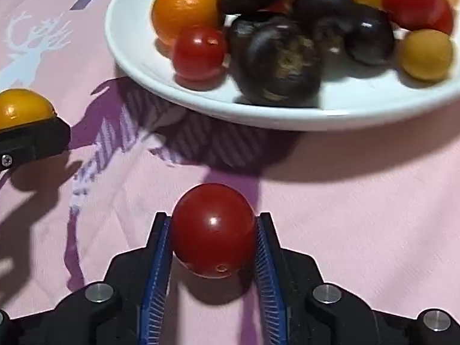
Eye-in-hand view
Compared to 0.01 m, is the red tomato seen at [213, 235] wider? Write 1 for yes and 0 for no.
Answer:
1
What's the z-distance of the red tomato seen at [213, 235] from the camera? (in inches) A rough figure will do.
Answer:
4 in.
